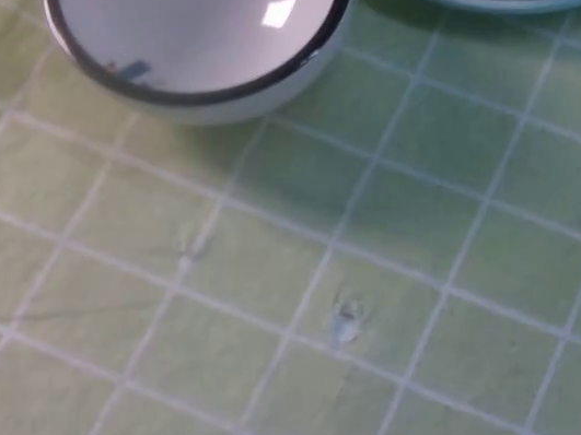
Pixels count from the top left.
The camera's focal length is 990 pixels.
3D distance between the spot at (219, 221) and the spot at (25, 305): 8 cm
extra depth of the spot at (12, 20) over the spot at (225, 377): 8 cm
the spot at (45, 267)–the spot at (12, 20) distance: 11 cm
viewer distance to the spot at (375, 319): 37 cm
Euclidean the spot at (287, 124)–the spot at (225, 377): 11 cm
the spot at (287, 124) observed depth: 41 cm
